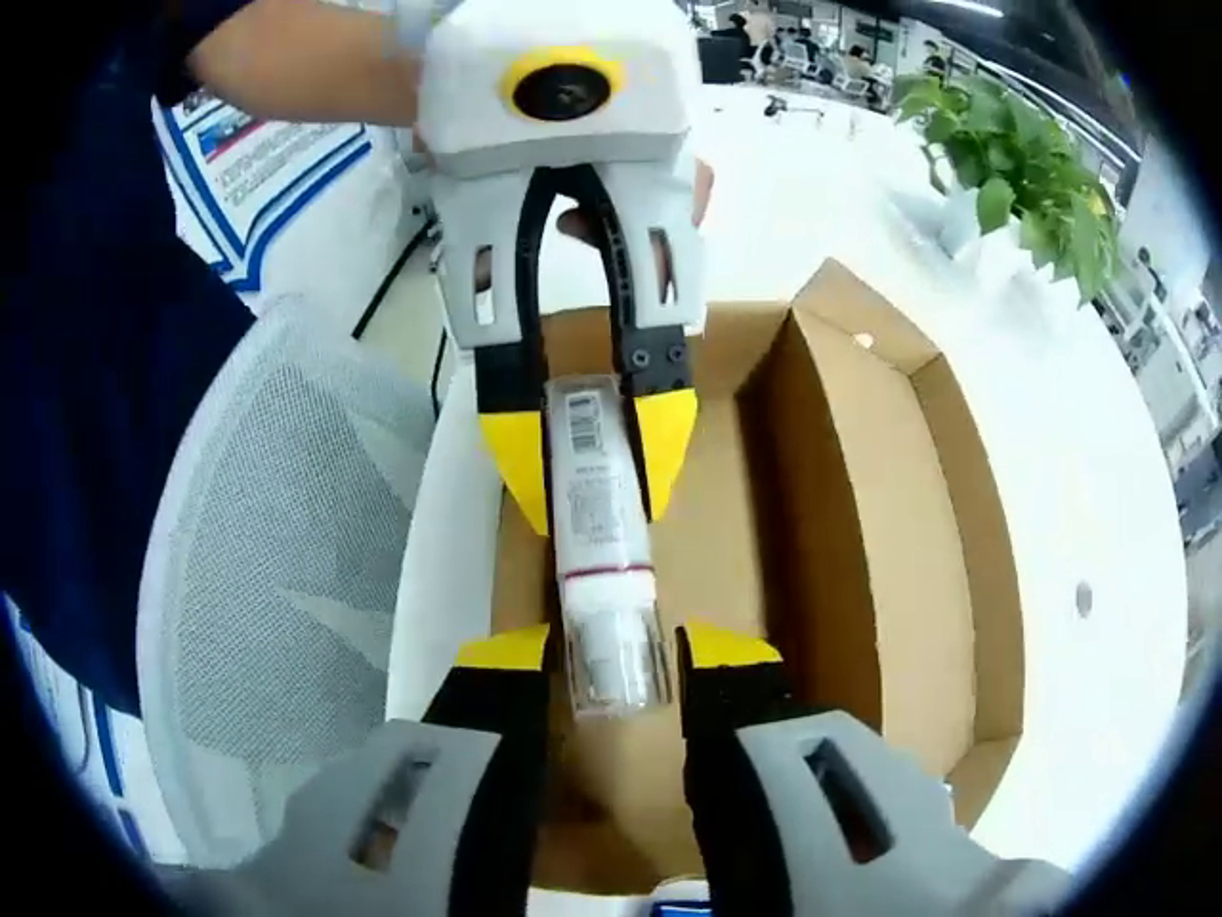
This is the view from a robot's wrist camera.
1. Tell me if the white tube would slide into a 4 centimeters opening without touching the sides.
[A] Yes
[B] No
A
2. Which sits closer to the camera, the box or the white tube, in this frame?
[A] the white tube
[B] the box
A
